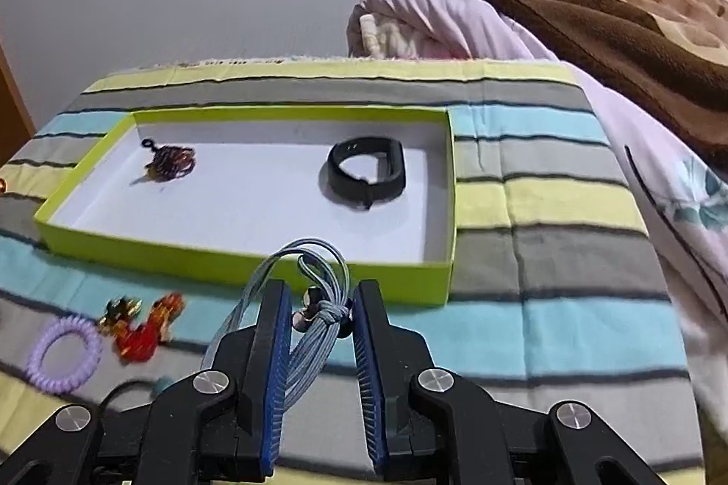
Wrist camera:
On the image's horizontal axis, does the striped bed cover seen at [559, 309] fall left or right of the black wristband?
A. left B. right
B

I need to know whether the black wristband is narrow enough for fingers that open to 0.04 meters. Is it?
A. Yes B. No
B

If the black wristband were slid to the striped bed cover seen at [559, 309], which way would it move in the image, down or up?
A. down B. up
A

